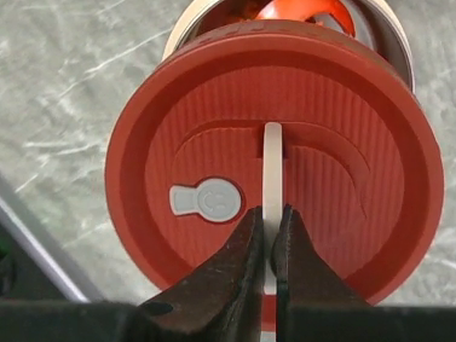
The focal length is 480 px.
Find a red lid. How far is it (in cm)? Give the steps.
Pixel: (362, 161)
Endpoints: (109, 147), (441, 168)
Span in the image = √((441 − 109)² + (168 − 147)²) = 333 px
True span ≈ 10.7 cm
Distance from the camera = focal length × true span / span in the image = 480 × 10.7 / 333 = 15.4 cm
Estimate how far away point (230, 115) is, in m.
0.154
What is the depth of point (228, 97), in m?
0.151
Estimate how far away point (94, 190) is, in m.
0.283
